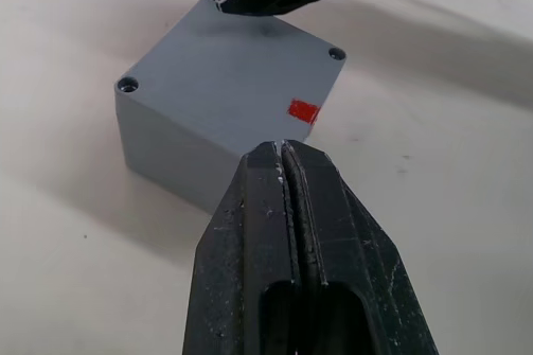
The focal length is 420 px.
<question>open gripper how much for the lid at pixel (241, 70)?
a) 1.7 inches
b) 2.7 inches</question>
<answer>b) 2.7 inches</answer>
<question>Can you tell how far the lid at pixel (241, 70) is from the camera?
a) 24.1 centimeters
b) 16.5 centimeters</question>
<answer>b) 16.5 centimeters</answer>
